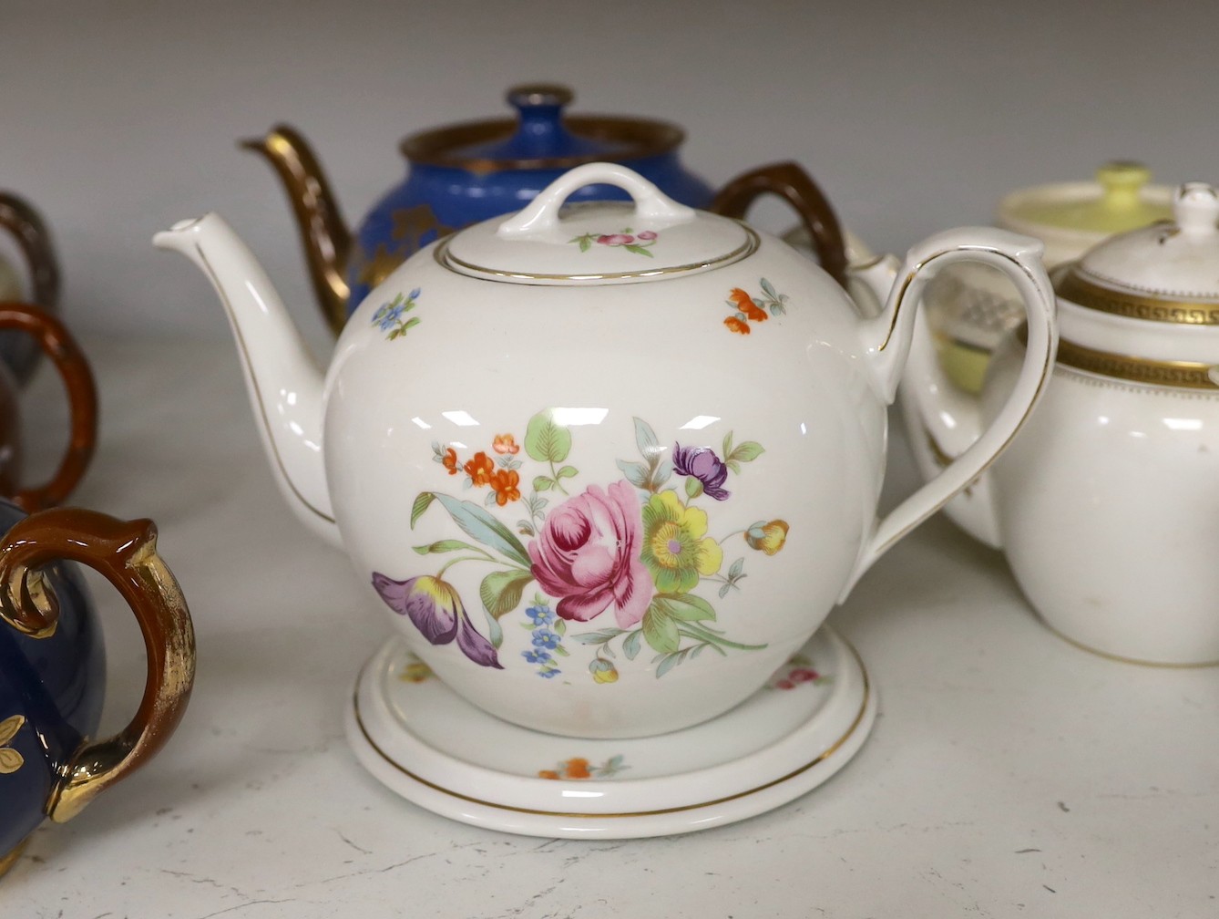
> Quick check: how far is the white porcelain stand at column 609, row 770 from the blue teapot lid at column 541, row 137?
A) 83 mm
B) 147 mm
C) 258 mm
C) 258 mm
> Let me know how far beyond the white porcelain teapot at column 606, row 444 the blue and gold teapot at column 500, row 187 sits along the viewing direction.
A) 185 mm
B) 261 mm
A) 185 mm
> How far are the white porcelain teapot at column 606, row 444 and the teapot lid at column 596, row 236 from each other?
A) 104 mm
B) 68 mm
B) 68 mm
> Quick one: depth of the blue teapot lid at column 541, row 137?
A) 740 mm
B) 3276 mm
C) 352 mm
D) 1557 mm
A) 740 mm
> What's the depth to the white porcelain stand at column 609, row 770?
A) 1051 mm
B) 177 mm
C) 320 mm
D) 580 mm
D) 580 mm
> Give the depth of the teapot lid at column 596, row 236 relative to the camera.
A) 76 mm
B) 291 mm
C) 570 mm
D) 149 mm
C) 570 mm
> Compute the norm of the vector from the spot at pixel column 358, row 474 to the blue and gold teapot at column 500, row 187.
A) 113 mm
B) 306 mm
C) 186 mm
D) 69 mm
C) 186 mm
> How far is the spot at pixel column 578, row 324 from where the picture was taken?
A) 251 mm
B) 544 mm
B) 544 mm
